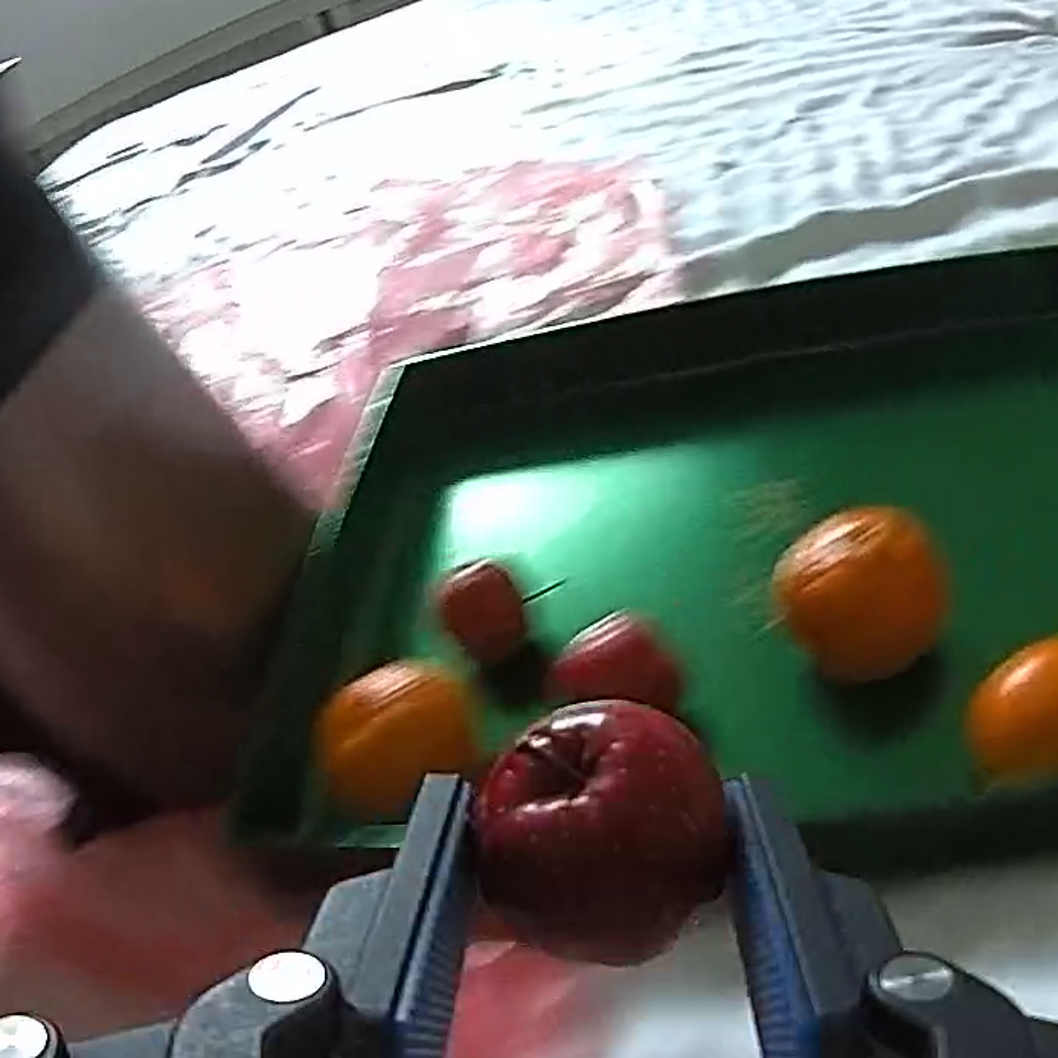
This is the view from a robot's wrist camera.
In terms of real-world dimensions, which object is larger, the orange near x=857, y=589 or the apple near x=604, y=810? the orange
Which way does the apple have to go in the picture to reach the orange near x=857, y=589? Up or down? up
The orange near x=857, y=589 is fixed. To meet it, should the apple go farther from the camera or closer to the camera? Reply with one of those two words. farther
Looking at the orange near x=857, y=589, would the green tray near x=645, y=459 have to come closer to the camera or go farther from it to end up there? closer
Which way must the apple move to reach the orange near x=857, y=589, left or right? right
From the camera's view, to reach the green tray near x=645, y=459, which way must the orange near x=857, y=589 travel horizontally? left
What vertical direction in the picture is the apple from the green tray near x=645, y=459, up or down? down
